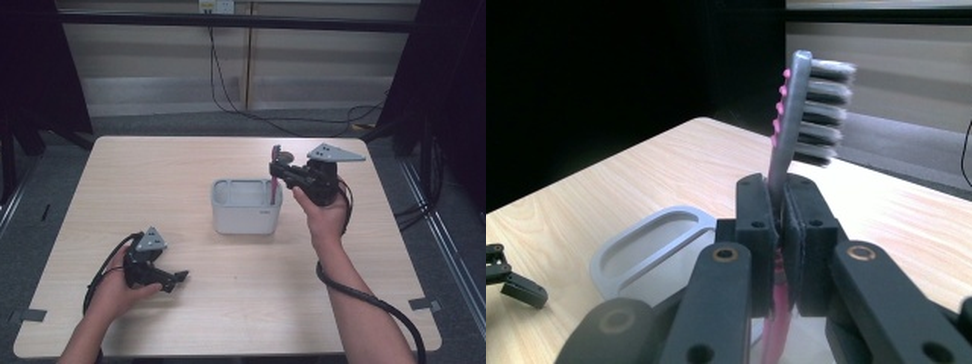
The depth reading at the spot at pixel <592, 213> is 45.1 cm.
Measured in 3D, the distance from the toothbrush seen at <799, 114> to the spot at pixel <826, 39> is 158.6 cm.
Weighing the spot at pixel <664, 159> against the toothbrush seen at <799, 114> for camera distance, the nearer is the toothbrush seen at <799, 114>.
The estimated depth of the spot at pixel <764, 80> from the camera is 144.6 cm.
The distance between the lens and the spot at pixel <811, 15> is 106.7 cm.
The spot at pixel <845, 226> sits 34.9 cm from the camera.
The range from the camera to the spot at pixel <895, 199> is 37.3 cm.
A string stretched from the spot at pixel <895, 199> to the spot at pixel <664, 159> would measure 34.9 cm.
